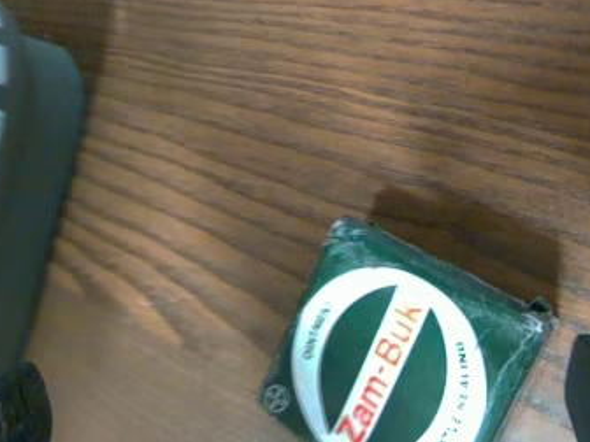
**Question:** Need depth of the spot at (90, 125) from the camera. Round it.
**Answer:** It's roughly 26 cm from the lens.

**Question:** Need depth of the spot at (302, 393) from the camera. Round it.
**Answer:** It's roughly 17 cm from the lens.

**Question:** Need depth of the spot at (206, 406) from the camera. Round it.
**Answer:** It's roughly 21 cm from the lens.

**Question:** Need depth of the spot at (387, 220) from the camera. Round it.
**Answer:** It's roughly 18 cm from the lens.

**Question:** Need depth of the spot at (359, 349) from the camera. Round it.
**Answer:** It's roughly 16 cm from the lens.

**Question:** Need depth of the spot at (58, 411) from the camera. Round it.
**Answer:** It's roughly 9 cm from the lens.

